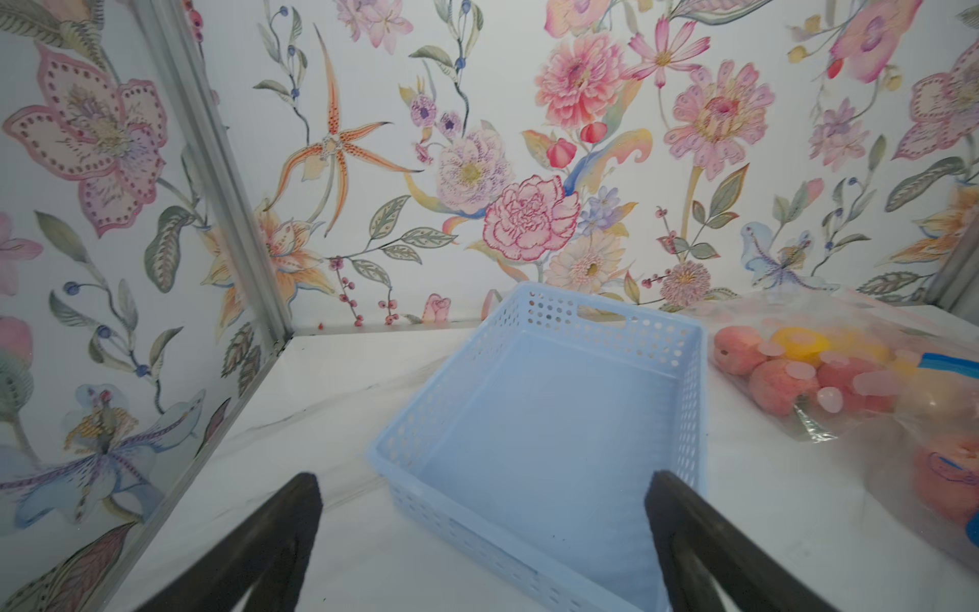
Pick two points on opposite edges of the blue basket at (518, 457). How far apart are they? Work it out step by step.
Physical span ≈ 33.1 cm
Edge pixels: (508, 581), (579, 293)
Apparent span = √((579 - 508)² + (581 - 293)²) = 297 px
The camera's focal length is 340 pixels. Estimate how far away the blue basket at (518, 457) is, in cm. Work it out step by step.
Depth = focal length · physical span / apparent span = 340 · 33.1 / 297 = 37.9 cm
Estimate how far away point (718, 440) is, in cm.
38.3
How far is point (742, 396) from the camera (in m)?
0.44
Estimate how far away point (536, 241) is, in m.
0.57
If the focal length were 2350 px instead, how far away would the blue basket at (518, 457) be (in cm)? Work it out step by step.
Depth = focal length · physical span / apparent span = 2350 · 33.1 / 297 = 261.9 cm
